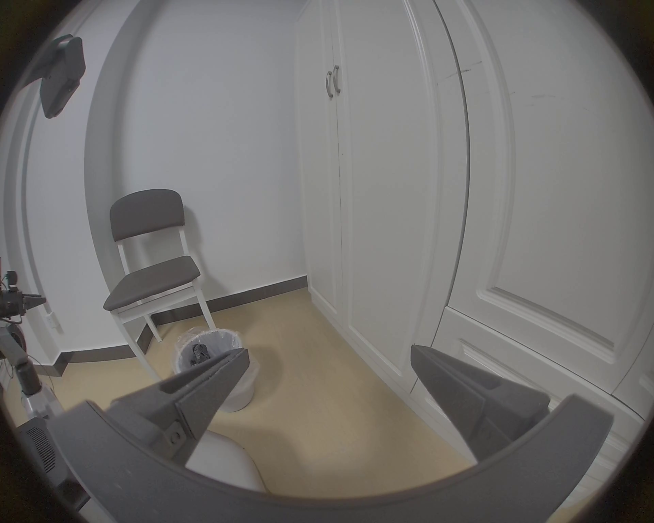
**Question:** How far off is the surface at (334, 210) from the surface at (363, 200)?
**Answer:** 16.5 centimetres or so.

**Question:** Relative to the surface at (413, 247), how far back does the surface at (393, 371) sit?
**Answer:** Approximately 13.4 centimetres.

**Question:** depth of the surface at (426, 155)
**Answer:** Somewhere near 27.8 centimetres.

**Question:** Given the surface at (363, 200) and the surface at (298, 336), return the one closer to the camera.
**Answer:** The surface at (363, 200) is nearer.

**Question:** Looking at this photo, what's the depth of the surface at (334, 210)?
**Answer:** About 62.4 centimetres from the camera.

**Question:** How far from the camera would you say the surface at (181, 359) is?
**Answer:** I'd say 41.6 centimetres.

